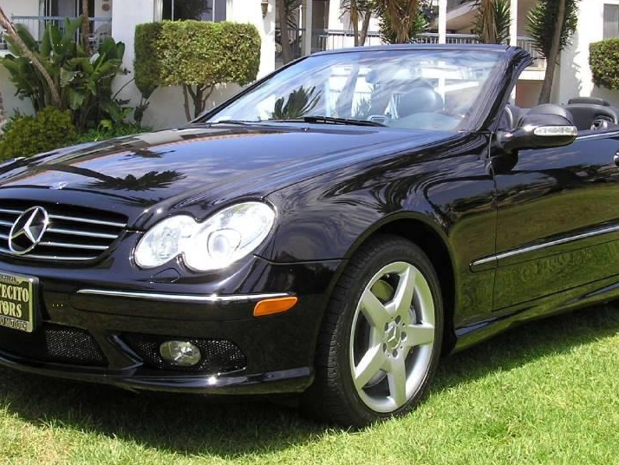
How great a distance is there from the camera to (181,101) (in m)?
23.6

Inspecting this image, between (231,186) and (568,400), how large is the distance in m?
1.63

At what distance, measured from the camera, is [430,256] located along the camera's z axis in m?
3.45

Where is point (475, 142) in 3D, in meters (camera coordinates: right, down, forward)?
(0.70, -0.38, 3.63)

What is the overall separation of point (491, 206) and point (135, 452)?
1.70m

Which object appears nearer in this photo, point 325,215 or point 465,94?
point 325,215

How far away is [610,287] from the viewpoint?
14.7 ft

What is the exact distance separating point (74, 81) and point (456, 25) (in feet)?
54.8

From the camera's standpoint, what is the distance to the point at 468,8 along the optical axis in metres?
27.5

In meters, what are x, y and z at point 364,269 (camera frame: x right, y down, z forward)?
(0.19, 0.13, 3.00)

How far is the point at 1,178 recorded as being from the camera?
3.52m

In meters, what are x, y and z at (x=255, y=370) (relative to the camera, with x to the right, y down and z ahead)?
(-0.17, 0.44, 2.79)

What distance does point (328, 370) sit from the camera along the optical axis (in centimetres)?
291

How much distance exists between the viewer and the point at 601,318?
5.02 meters

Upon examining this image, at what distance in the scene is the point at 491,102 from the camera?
12.6 ft

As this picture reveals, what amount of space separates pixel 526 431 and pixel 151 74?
20.0 meters

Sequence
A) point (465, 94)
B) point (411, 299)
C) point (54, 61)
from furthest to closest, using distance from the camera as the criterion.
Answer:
point (54, 61)
point (465, 94)
point (411, 299)

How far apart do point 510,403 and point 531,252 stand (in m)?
0.73

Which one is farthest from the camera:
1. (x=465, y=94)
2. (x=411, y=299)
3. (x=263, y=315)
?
(x=465, y=94)

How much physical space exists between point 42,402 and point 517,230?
2.04 meters

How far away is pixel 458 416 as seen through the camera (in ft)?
10.6

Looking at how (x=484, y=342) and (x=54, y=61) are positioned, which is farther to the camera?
(x=54, y=61)

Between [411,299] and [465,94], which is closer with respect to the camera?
[411,299]
